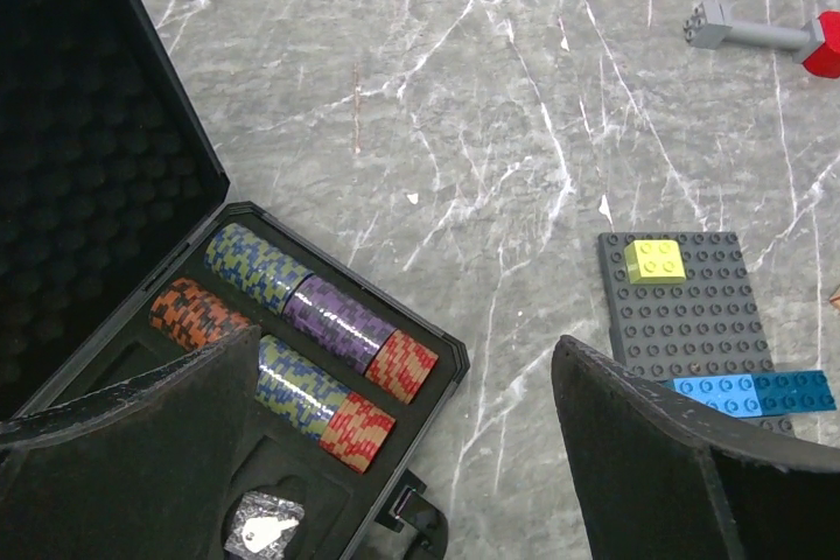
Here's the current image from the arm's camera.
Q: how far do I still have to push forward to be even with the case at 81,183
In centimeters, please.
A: 13.0
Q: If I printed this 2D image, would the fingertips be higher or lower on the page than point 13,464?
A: higher
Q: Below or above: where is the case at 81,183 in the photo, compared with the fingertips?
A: above
